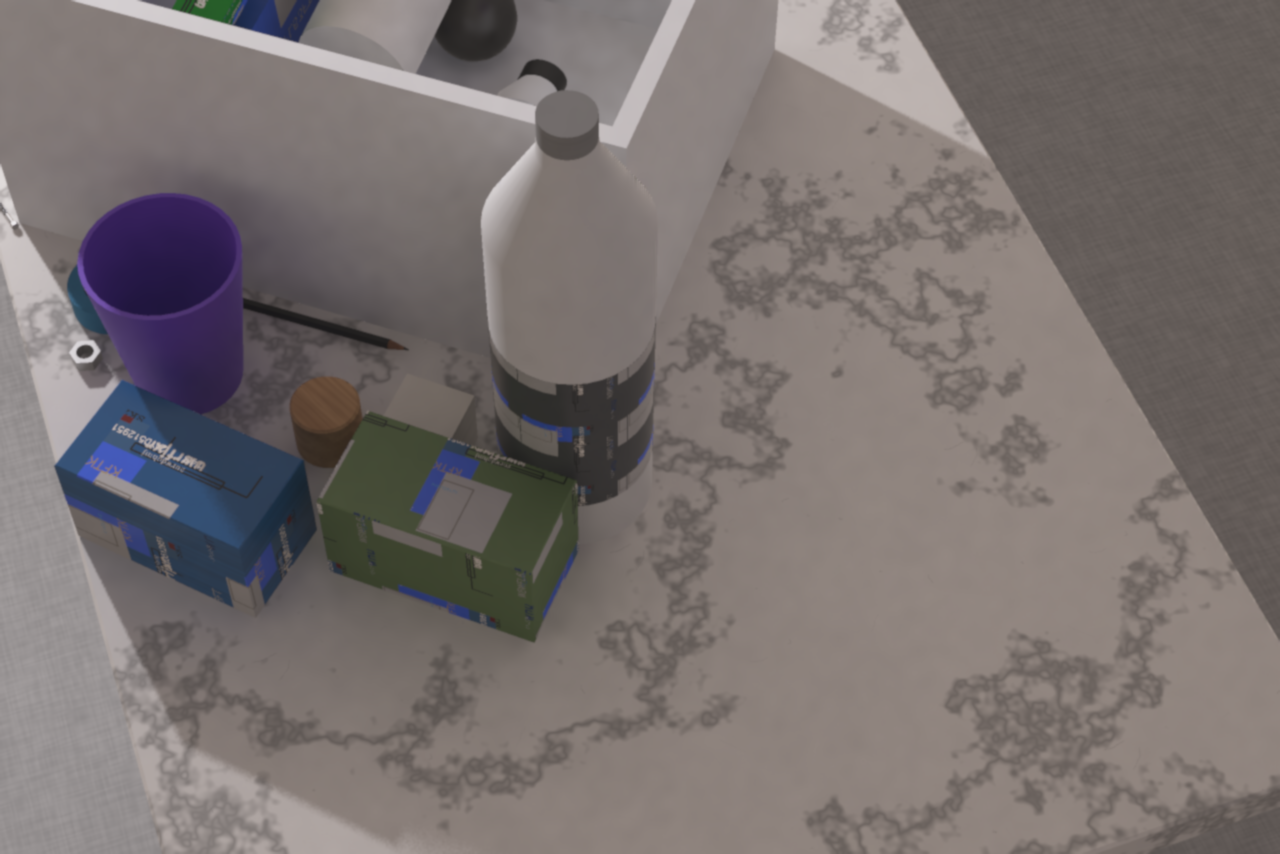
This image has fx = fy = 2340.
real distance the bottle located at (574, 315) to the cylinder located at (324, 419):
0.23 metres
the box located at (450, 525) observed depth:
1.25 metres
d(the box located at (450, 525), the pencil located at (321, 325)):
0.22 metres
